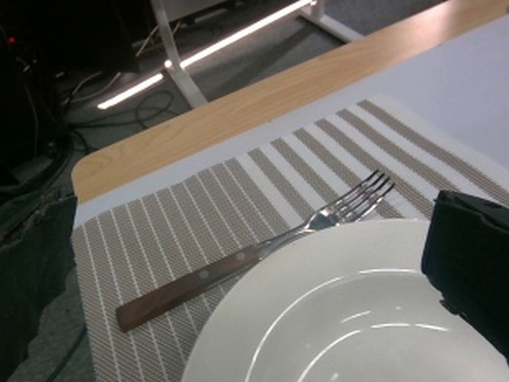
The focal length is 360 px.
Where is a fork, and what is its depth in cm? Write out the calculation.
Pixel: (341, 212)
Edges: (119, 326), (391, 182)
Span in pixels = √((391 - 119)² + (326 - 182)²) = 308 px
Real span ≈ 21.2 cm
Distance = focal length · real span / span in pixels = 360 · 21.2 / 308 = 24.8 cm
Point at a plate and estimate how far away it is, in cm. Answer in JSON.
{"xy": [332, 318], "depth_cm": 18.9}
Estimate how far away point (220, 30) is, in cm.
189.7
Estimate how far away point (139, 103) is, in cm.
158.7
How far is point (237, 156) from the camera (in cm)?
31.4
